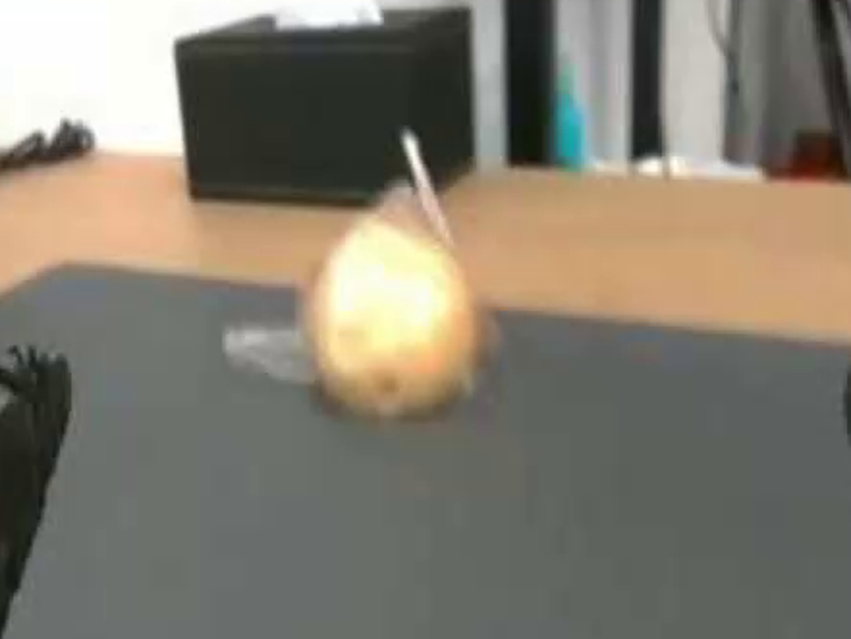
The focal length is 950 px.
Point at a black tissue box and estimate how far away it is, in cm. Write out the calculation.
Pixel: (298, 111)
Opposite edges: (183, 117), (472, 101)
Size in pixels = sqrt((472 - 183)^2 + (117 - 101)^2) = 289 px
Real size ≈ 22.0 cm
Depth = focal length * real size / size in pixels = 950 * 22.0 / 289 = 72.3 cm
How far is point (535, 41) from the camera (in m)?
0.871
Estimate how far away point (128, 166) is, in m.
0.870
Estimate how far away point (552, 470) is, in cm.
37.9
